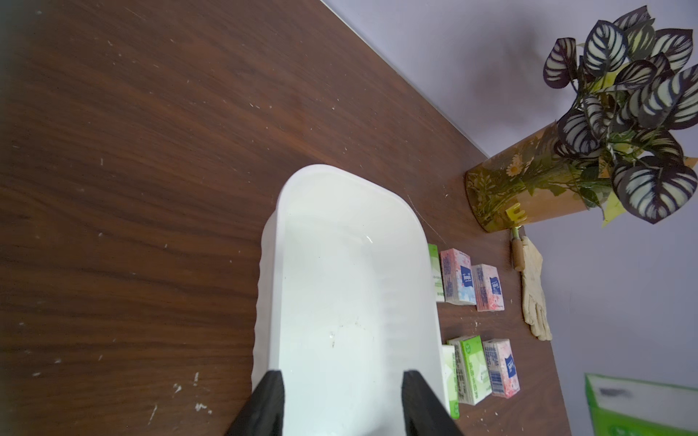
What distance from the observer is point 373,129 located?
35.4 centimetres

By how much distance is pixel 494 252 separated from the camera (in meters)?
0.521

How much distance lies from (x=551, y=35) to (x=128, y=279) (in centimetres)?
63.5

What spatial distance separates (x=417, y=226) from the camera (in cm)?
25.6

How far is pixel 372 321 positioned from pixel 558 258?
0.681 m

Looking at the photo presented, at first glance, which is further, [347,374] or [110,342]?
[347,374]

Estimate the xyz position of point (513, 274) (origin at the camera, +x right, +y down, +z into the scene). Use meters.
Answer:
(0.380, 0.085, 0.565)

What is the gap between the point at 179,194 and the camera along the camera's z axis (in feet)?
0.591

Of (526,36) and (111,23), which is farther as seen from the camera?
(526,36)

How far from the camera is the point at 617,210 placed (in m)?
0.350

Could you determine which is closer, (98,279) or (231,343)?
(98,279)

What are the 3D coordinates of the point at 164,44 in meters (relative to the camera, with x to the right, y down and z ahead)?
(-0.150, -0.146, 0.199)

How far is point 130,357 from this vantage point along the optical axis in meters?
0.143

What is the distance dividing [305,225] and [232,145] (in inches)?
3.60

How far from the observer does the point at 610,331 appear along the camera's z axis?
0.568 meters

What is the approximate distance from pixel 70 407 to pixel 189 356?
0.174 feet

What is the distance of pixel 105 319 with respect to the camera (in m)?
0.141

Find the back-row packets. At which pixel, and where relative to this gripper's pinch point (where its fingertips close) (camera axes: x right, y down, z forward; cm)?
(457, 277), offset (15.2, 0.6, 25.0)
